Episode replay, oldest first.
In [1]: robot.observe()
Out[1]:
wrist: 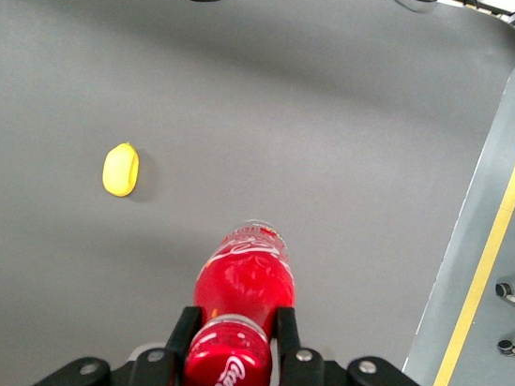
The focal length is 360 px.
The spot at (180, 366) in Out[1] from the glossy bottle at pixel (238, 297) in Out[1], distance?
3.5 centimeters.
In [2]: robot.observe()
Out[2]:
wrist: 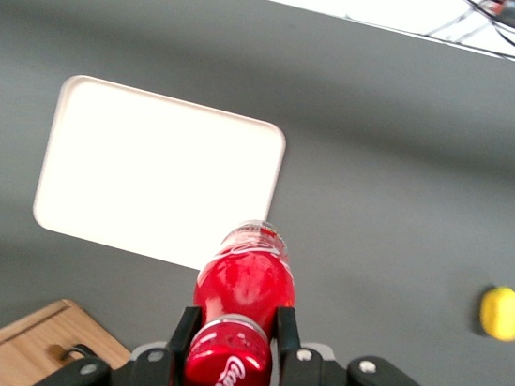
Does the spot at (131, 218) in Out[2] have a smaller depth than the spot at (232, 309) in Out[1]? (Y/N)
N.
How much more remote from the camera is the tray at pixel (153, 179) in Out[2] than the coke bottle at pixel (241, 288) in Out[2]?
46.1 centimeters.
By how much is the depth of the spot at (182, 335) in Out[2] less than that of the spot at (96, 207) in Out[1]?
49.9 centimeters.
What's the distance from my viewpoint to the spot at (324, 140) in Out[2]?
60.9 centimeters.
